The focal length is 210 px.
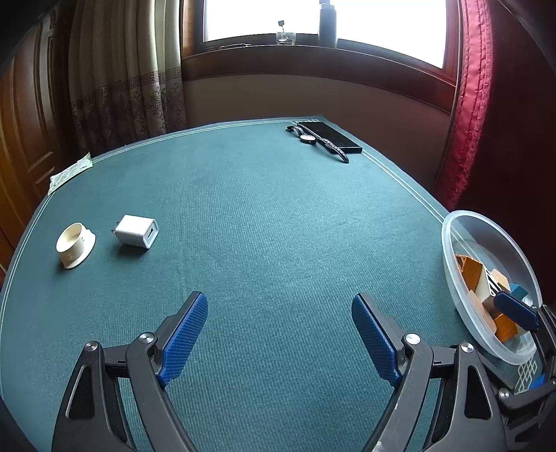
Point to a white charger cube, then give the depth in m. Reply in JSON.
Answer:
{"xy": [136, 231], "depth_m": 0.184}

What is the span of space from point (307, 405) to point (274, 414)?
23mm

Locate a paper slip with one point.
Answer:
[70,171]

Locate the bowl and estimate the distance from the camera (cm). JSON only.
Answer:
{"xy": [451, 278], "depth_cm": 14.5}

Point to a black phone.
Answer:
[330, 136]

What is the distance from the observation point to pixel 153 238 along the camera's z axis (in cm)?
20.4

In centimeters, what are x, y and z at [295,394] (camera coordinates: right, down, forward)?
(1.2, 10.8, 11.6)

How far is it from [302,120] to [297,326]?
0.524 m

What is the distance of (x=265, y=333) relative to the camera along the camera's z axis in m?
0.148

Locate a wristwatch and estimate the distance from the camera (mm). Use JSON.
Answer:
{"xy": [309, 138], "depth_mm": 391}

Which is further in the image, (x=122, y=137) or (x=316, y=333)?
(x=122, y=137)

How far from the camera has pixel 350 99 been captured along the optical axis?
57.7cm

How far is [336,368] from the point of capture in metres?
0.129

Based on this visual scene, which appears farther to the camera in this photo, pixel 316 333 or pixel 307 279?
pixel 307 279

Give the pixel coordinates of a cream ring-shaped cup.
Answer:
[74,245]

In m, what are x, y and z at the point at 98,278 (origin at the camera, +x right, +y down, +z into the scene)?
(-0.191, 0.045, 0.164)

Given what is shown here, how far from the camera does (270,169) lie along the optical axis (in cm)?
31.2

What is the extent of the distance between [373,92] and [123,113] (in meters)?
0.990

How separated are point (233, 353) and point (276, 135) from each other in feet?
1.341

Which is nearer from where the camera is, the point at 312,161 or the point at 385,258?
the point at 385,258

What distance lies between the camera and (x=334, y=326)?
15.3 centimetres

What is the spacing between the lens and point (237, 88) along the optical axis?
0.642 metres

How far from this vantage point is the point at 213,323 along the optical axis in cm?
15.0
